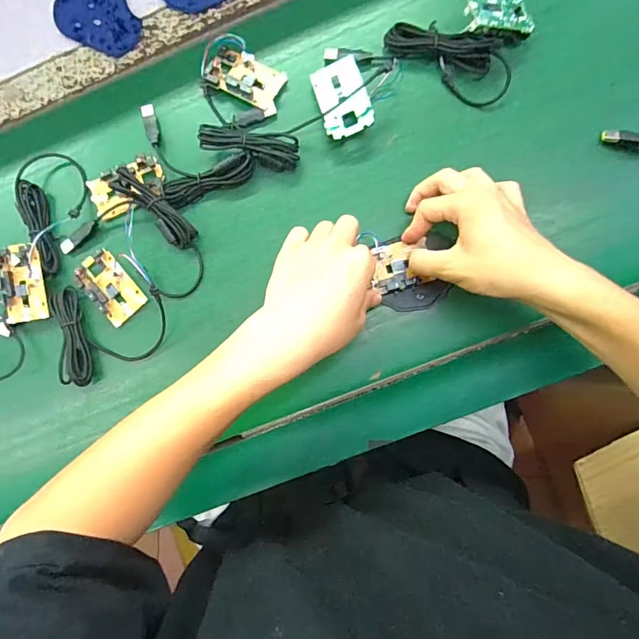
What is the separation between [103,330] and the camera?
424 millimetres

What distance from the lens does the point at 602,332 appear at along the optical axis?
0.323 meters

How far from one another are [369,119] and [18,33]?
0.421 metres

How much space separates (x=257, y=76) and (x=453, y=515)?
1.485ft

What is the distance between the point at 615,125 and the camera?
45.1cm

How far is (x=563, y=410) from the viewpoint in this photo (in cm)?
80.9

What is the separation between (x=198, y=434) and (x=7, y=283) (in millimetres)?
298

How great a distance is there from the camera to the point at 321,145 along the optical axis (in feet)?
1.462

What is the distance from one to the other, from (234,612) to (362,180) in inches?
15.37

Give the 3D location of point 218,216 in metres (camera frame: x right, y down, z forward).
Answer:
(-0.106, -0.106, 0.435)

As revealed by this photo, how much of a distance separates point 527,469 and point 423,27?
786 mm

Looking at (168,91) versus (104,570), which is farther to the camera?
(168,91)

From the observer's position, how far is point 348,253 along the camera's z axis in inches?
13.31

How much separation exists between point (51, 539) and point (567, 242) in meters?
0.493

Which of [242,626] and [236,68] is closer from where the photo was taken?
[242,626]

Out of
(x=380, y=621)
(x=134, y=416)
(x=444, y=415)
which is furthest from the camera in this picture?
(x=444, y=415)

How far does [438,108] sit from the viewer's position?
1.471ft

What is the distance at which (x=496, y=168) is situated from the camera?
0.441m

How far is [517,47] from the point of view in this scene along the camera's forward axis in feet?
1.483

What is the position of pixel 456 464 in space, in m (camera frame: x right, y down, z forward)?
(0.153, 0.164, 0.494)

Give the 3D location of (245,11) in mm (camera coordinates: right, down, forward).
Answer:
(-82, -331, 464)

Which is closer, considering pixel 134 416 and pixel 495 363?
pixel 134 416

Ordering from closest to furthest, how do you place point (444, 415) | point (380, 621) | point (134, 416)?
1. point (380, 621)
2. point (134, 416)
3. point (444, 415)
